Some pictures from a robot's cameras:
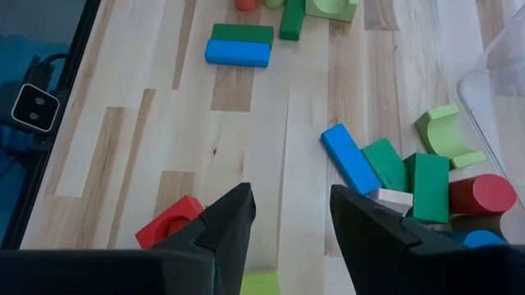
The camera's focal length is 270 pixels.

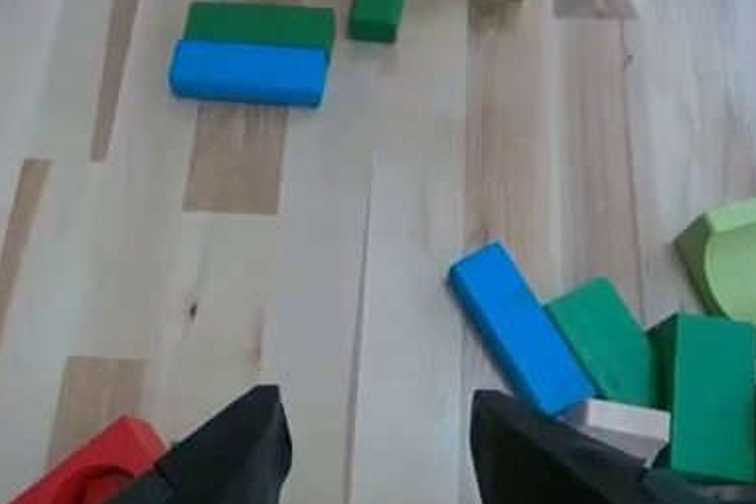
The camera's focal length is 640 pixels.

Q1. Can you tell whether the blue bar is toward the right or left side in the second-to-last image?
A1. Right

